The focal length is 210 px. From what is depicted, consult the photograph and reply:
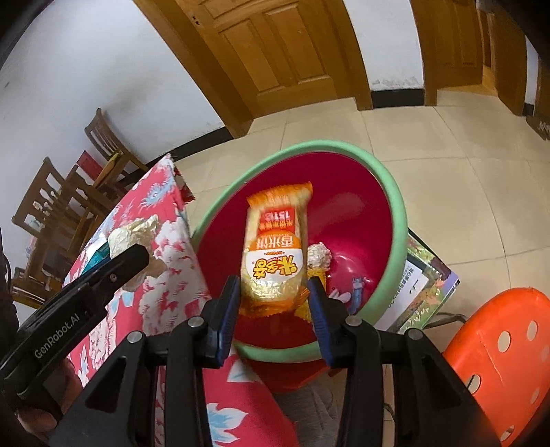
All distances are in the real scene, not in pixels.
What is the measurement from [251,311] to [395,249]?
111 millimetres

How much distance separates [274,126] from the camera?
1327mm

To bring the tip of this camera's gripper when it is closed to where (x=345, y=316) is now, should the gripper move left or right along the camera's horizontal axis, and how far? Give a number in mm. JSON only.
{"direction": "right", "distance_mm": 30}

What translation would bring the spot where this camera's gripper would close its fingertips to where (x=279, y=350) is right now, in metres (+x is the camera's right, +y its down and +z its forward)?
(0.004, 0.061, 0.019)

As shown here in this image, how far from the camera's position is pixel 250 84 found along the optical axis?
1.240 metres

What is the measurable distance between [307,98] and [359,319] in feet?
5.024

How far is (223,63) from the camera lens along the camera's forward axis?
109.7 cm

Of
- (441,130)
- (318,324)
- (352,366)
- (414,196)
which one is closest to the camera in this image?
(352,366)

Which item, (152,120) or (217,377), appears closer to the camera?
(217,377)

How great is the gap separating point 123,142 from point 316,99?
1.749 m

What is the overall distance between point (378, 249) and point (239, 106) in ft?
4.702

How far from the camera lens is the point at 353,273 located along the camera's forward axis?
0.385 meters

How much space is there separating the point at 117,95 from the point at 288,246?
190.4 centimetres

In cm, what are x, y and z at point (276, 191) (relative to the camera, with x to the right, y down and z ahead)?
(0.2, -2.7, 15.6)

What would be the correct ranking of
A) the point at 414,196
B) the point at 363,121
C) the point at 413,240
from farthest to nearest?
the point at 363,121 → the point at 414,196 → the point at 413,240

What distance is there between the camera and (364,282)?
362 mm

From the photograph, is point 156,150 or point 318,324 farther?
point 156,150

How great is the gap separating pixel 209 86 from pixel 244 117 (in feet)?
1.291

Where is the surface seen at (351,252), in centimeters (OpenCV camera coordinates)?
(15.3, 4.9, 39.4)

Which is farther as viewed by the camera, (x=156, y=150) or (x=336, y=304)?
(x=156, y=150)

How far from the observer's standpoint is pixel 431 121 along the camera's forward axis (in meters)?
0.820

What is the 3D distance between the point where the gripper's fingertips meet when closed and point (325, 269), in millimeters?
295

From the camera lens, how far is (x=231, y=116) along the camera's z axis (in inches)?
50.68

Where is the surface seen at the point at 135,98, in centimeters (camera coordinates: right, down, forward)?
(-106.1, -99.5, 113.9)

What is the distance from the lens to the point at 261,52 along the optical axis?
39.85 inches

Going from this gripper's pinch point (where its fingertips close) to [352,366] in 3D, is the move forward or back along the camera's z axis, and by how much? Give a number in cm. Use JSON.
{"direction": "back", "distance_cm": 7.5}

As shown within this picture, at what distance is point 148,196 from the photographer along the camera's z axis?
33.6 centimetres
